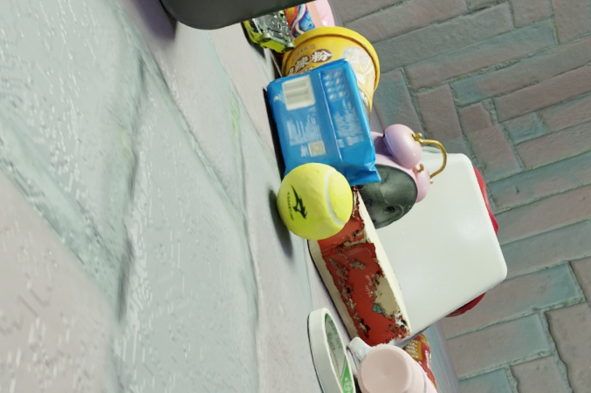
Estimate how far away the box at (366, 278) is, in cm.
83.9
